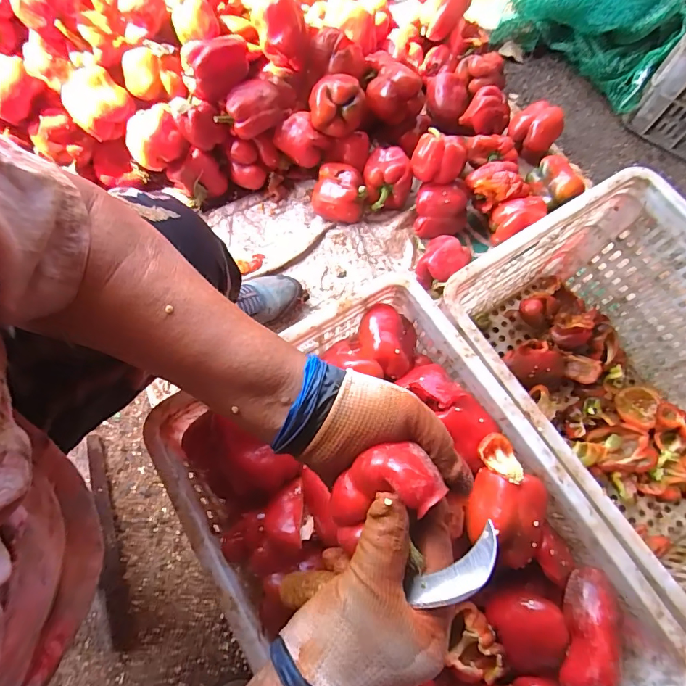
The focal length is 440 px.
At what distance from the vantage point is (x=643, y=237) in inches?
24.90

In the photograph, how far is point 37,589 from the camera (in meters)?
0.269

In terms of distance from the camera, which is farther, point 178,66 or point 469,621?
point 178,66

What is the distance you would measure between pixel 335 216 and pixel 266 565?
0.616 meters

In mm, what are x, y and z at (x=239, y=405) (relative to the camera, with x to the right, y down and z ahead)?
(-69, 42, 293)

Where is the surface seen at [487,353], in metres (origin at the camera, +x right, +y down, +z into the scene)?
(0.164, 0.012, 0.497)

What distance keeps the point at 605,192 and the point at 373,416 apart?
0.497m

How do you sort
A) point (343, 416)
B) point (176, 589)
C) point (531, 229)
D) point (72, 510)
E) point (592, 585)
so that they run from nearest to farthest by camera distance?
point (343, 416) → point (72, 510) → point (592, 585) → point (531, 229) → point (176, 589)

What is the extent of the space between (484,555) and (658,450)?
649mm

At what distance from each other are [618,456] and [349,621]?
0.656 m

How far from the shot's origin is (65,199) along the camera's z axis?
0.253 meters

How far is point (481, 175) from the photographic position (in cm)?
80.6

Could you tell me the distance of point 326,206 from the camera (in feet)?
2.698

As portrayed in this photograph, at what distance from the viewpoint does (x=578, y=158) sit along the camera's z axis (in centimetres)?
93.2

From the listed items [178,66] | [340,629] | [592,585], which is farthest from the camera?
[178,66]

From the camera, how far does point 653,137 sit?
945 millimetres

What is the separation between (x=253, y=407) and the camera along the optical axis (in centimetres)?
29.4

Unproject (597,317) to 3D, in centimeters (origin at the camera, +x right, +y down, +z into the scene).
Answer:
(44.7, -4.5, 76.6)

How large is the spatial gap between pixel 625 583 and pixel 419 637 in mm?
316

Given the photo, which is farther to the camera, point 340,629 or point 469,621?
point 469,621

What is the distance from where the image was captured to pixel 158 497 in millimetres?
722

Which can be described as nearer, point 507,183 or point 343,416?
point 343,416

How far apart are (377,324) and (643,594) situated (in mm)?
379
